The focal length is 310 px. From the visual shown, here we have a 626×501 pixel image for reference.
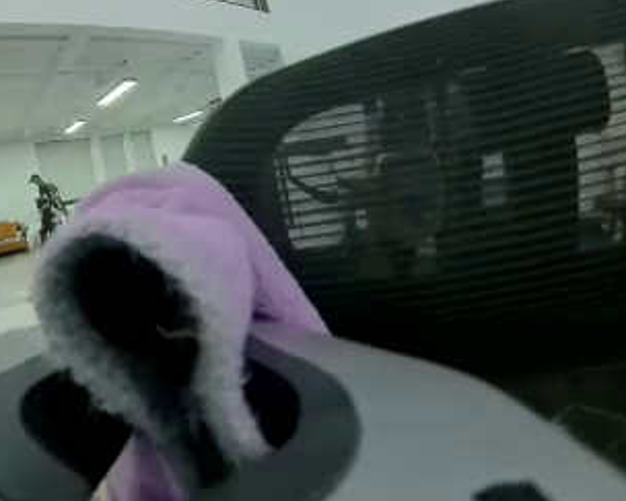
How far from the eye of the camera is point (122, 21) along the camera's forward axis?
164.7 centimetres

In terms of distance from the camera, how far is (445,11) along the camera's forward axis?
225.6 centimetres

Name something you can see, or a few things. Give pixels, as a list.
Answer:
- cloth [176, 287]

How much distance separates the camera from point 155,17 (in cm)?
187.3

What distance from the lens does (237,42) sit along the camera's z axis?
2.694 m

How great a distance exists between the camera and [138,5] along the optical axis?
1720 millimetres

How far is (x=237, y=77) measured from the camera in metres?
2.784
